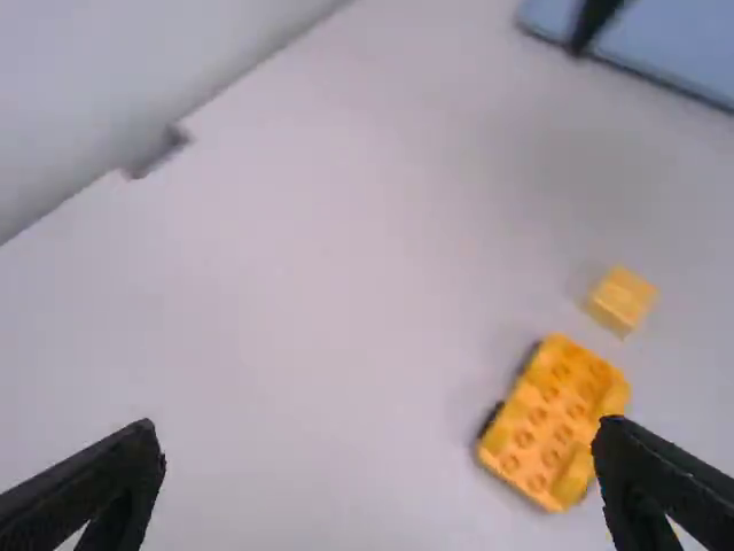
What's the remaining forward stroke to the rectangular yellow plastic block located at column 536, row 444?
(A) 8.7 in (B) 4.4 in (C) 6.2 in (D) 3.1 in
B
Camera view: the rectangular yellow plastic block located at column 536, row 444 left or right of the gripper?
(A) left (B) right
B
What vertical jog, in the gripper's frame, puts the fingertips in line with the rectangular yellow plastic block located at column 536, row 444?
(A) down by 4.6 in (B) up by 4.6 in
A
